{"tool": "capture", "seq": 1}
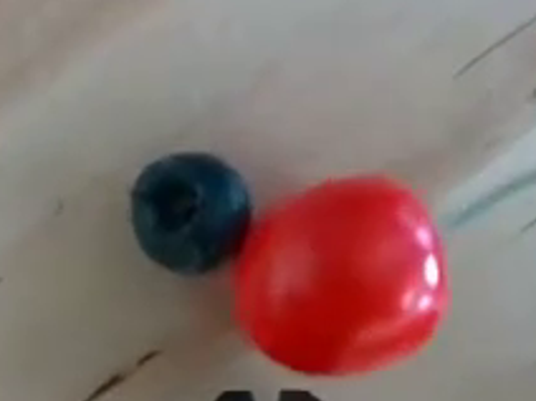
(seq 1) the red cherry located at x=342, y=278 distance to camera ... 9.5 cm.
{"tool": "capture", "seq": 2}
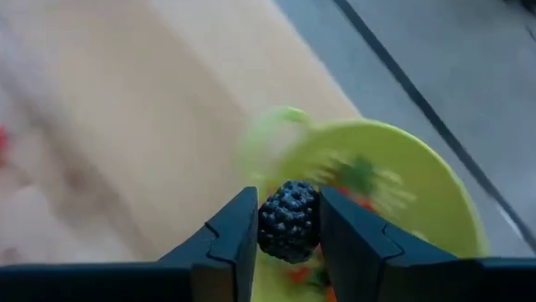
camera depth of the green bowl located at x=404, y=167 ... 20.5 cm.
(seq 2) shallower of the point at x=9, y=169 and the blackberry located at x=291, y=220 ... The blackberry located at x=291, y=220.
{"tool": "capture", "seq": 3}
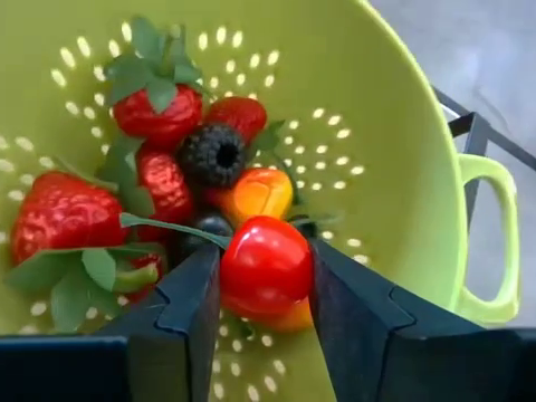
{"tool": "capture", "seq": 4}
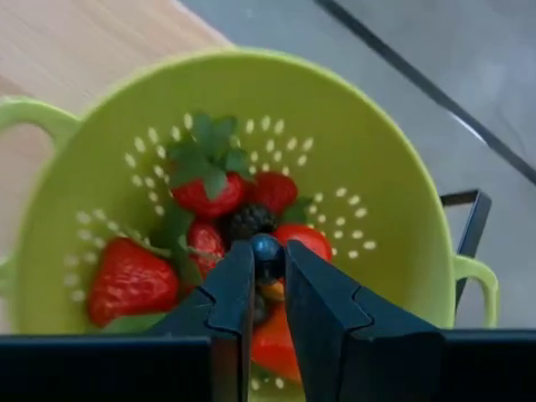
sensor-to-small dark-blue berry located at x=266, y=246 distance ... 11.1 cm.
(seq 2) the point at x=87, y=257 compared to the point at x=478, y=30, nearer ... The point at x=87, y=257.
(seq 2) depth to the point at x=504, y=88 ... 184.2 cm.
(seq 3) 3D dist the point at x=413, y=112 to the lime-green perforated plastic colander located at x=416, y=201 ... 3.1 cm.
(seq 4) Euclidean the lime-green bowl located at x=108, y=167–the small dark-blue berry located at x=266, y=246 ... 6.1 cm.
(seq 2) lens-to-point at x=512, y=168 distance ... 170.3 cm.
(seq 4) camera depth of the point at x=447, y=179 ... 163.6 cm.
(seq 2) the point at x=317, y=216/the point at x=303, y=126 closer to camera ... The point at x=317, y=216.
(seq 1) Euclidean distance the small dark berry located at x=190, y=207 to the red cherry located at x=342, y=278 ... 2.1 cm.
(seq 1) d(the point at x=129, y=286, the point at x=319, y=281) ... 2.8 cm.
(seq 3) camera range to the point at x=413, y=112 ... 12.9 cm.
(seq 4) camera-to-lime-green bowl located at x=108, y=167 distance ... 12.3 cm.
